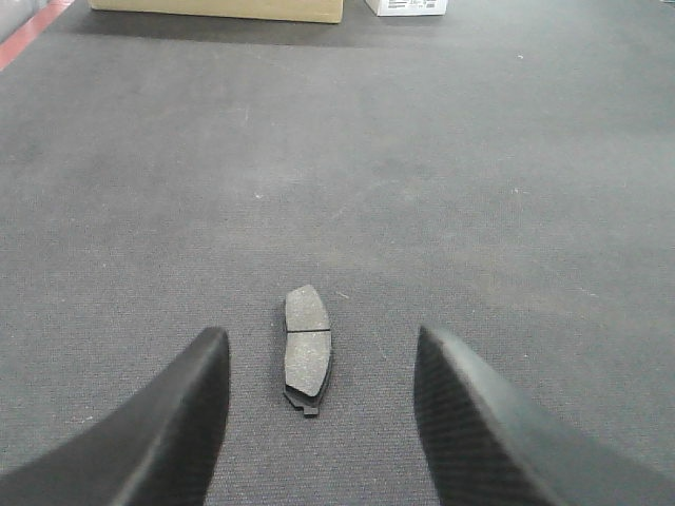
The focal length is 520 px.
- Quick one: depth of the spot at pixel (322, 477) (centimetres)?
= 30.4
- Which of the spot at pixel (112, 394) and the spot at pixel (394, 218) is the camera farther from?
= spot at pixel (394, 218)
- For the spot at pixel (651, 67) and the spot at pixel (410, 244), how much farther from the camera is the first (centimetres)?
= 37.0
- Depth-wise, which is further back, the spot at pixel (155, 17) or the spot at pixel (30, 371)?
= spot at pixel (155, 17)
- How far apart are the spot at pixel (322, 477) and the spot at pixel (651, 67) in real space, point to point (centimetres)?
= 85.3
